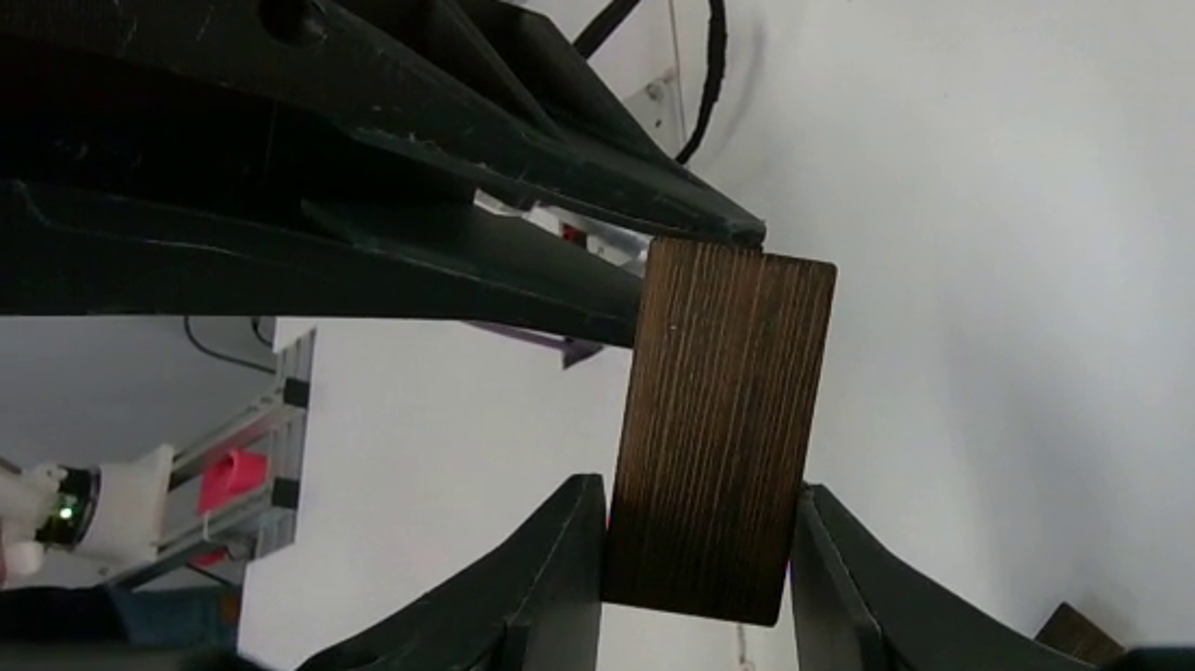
Estimate how far from the lens the dark brown bar seen at [732, 321] is.
[1] 22.0cm [2] 13.3cm
Answer: [2] 13.3cm
Before I pick it up, is the dark brown bar seen at [732, 321] wider than 4cm?
[1] Yes [2] No
Answer: [2] No
From the image, estimate how long the dark brown bar seen at [732, 321] really is.
[1] 1.7cm [2] 10.7cm [3] 3.2cm [4] 5.8cm
Answer: [4] 5.8cm
